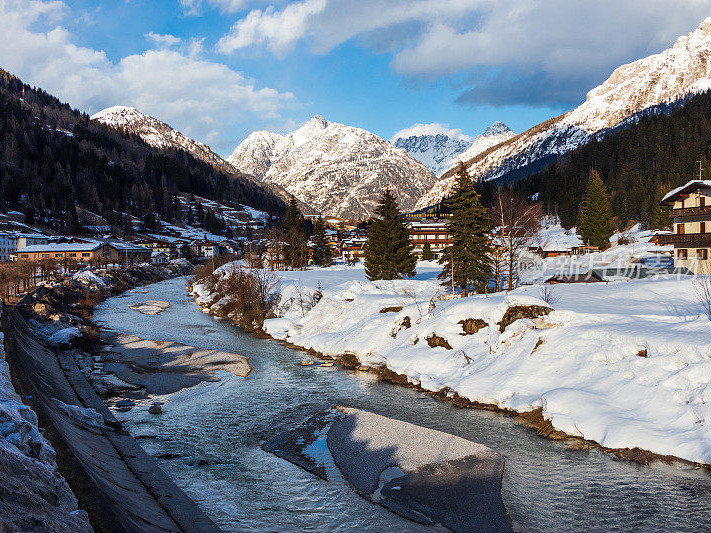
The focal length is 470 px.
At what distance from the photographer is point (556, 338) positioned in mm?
25067

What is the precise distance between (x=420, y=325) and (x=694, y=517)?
1982 cm

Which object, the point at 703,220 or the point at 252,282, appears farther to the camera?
the point at 252,282

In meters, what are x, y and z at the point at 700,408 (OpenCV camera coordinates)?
(12.76, 5.26, 17.70)

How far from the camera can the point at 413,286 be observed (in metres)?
47.5

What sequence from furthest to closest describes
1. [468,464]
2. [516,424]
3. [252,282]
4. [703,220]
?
1. [252,282]
2. [703,220]
3. [516,424]
4. [468,464]

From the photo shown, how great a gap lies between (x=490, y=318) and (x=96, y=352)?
28929mm

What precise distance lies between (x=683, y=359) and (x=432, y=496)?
12.9 m

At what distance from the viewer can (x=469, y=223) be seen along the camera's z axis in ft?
137

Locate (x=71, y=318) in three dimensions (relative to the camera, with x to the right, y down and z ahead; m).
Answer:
(-28.79, 5.28, 46.19)

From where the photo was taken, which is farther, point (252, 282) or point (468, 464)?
point (252, 282)

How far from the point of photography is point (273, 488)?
15177 millimetres

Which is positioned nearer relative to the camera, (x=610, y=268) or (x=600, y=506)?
(x=600, y=506)

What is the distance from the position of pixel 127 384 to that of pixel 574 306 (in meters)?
27.7

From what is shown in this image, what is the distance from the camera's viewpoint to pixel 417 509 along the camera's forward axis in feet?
45.7

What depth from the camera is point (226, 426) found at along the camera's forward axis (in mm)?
20571

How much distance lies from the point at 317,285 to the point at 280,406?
30227mm

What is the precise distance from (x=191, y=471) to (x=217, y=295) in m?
49.7

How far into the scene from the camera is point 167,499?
1394cm

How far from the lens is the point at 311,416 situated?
72.0 feet

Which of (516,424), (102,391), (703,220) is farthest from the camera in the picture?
(703,220)

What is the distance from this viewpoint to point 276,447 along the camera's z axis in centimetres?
1829

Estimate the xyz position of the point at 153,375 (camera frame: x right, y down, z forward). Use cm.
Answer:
(-1268, 685, 2877)
